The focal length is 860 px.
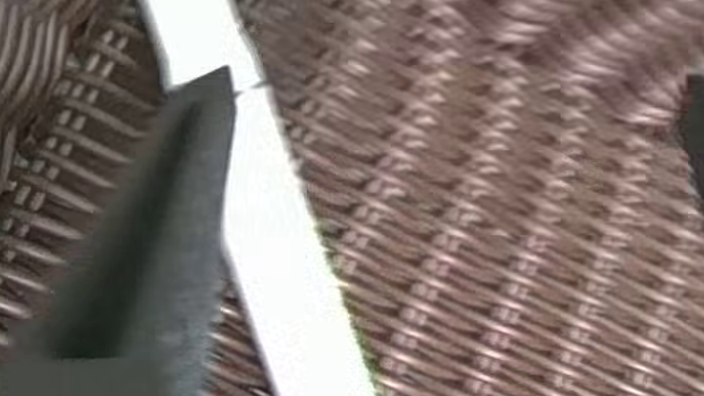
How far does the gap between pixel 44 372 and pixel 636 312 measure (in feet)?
0.537

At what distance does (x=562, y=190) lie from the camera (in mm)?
205

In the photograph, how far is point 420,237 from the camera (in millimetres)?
193

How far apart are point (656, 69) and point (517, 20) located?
0.034m

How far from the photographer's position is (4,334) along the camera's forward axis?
16.4 cm

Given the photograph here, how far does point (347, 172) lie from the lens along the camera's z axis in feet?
0.613

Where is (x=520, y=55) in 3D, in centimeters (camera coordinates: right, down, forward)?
(4.0, -3.4, 19.8)

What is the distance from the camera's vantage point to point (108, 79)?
169mm

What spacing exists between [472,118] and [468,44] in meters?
0.017

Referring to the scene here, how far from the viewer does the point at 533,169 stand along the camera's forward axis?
0.202m

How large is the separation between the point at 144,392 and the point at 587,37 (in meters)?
0.140

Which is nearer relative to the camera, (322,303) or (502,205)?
(322,303)

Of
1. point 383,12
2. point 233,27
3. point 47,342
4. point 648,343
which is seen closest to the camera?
point 47,342

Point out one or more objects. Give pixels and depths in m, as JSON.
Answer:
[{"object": "white marker pen", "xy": [286, 277], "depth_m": 0.163}]

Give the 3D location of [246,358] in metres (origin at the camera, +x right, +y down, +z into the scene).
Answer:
(-0.021, 0.032, 0.179)

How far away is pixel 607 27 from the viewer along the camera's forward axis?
0.182 meters

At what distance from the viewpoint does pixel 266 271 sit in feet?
0.531
